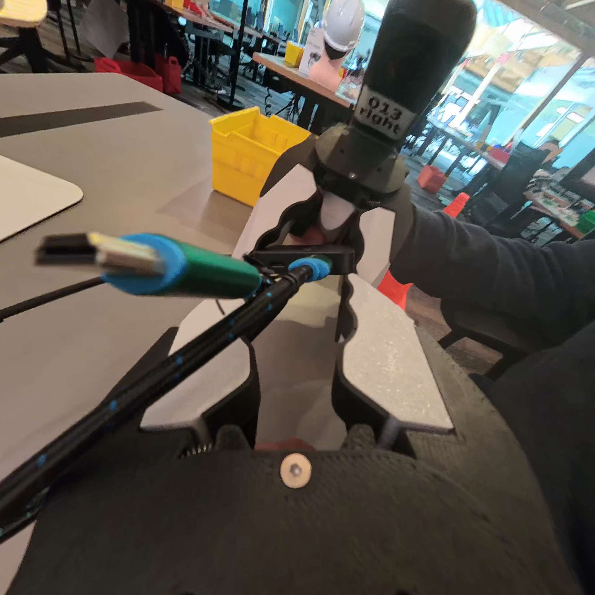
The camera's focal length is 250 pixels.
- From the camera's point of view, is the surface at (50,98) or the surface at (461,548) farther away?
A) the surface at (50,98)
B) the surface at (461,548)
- A
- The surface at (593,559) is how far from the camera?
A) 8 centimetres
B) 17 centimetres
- B
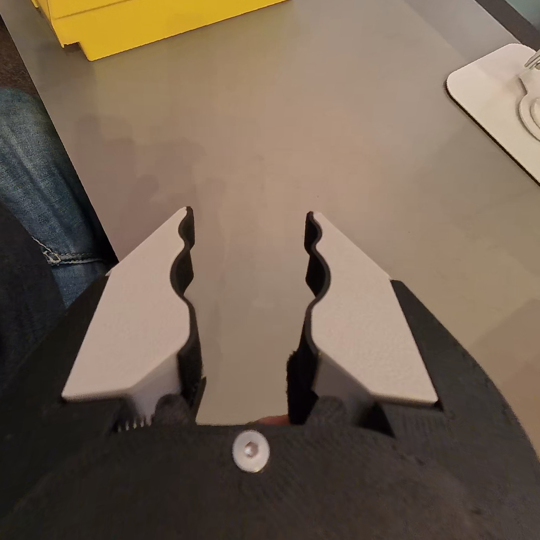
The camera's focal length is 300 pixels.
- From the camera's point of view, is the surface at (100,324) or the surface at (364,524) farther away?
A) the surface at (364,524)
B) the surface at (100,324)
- B
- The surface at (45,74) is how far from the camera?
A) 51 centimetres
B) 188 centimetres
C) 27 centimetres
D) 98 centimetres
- C
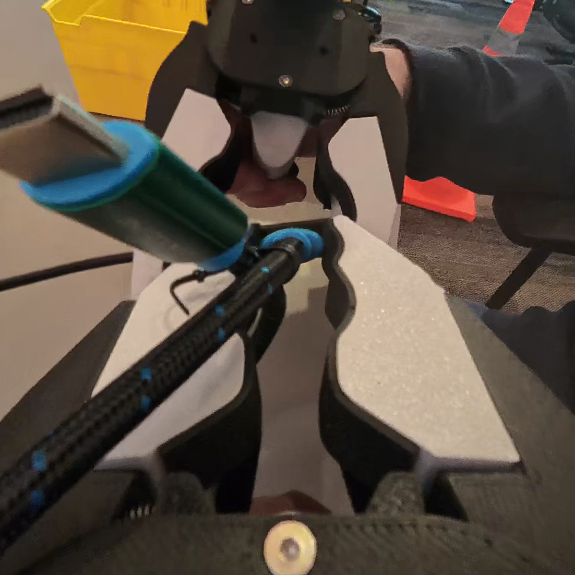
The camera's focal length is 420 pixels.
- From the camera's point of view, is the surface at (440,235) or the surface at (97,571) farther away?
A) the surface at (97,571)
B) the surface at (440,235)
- B
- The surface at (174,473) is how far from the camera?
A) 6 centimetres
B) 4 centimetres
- A
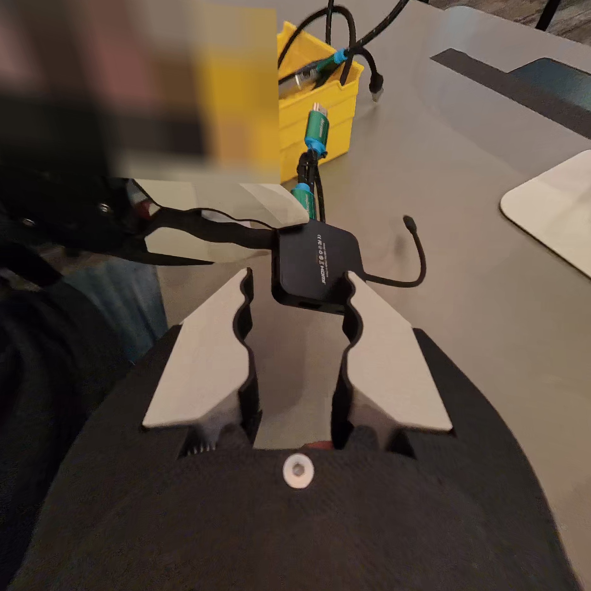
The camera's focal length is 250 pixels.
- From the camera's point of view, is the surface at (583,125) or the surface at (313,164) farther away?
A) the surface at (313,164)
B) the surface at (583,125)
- B
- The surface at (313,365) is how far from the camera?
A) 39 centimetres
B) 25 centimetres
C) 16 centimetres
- B
